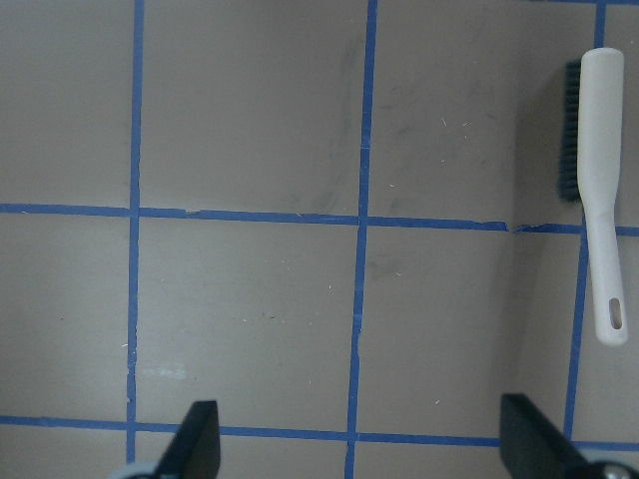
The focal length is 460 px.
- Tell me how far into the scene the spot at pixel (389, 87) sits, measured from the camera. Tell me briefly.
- About 0.477 m from the camera.
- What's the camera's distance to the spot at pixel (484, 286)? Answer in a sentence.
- The depth is 0.494 m.
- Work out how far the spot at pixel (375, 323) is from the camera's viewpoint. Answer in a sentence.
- Its depth is about 0.499 m.
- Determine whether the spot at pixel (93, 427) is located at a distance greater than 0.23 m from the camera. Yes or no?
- yes
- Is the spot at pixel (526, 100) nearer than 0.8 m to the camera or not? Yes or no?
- yes
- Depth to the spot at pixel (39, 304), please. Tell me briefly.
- Approximately 0.503 m.
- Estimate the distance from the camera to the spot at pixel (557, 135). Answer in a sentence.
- I'd say 0.478 m.
